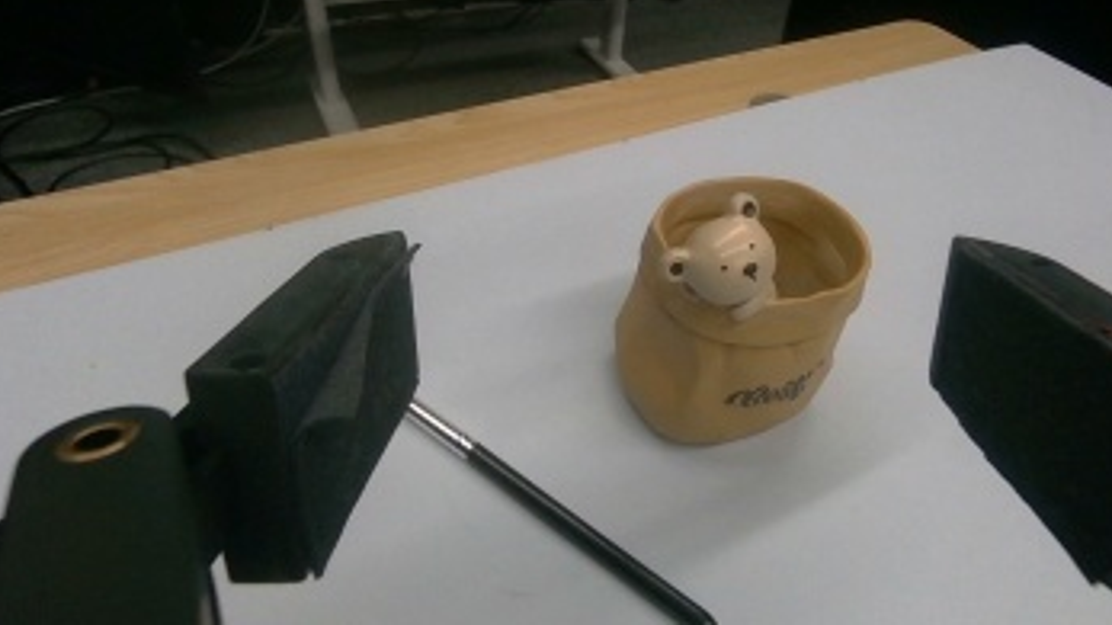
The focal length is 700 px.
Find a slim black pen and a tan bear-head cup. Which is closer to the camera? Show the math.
Slim black pen: at (575, 530), depth ≈ 23.2 cm
Tan bear-head cup: at (754, 254), depth ≈ 20.1 cm
Comparison: 20.1 < 23.2
Closer: tan bear-head cup
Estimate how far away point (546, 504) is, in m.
0.238
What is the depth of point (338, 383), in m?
0.075
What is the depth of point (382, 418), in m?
0.085
